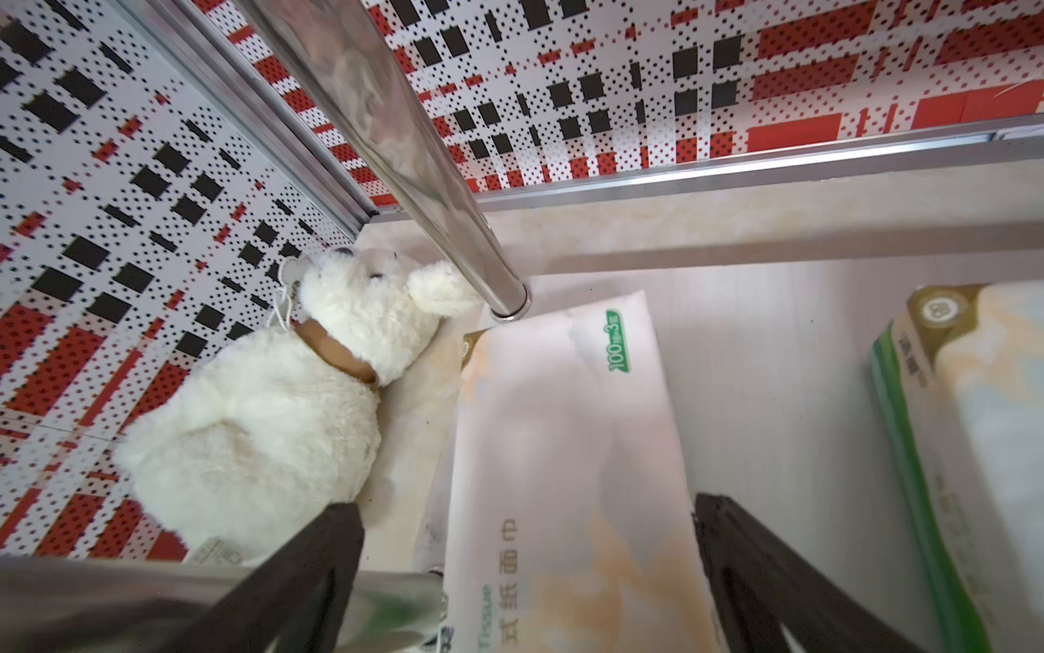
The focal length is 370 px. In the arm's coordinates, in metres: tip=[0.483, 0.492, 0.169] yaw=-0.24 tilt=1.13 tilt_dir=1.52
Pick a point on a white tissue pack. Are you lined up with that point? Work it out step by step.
White tissue pack: at (574, 567)
Spot straight below the gripper: (556, 543)
Error right in the image ≈ 0.006 m
Error up in the image ≈ -0.006 m
Image right, in the arm's axes = (cos(yaw), sin(yaw)) = (cos(-0.24), sin(-0.24)) = (0.971, -0.238)
Image up, in the arm's axes = (-sin(yaw), cos(yaw)) = (0.238, 0.971)
Move = error right * image right + error up * image up = 0.006 * (0.971, -0.238) + (-0.006) * (0.238, 0.971) = (0.004, -0.007) m
Target = tip + move = (0.483, 0.492) + (0.004, -0.007) = (0.487, 0.485) m
Distance to move = sqrt(0.004^2 + (-0.007)^2) = 0.008 m
Lined up (within 0.02 m)? 0.008 < 0.02, so yes
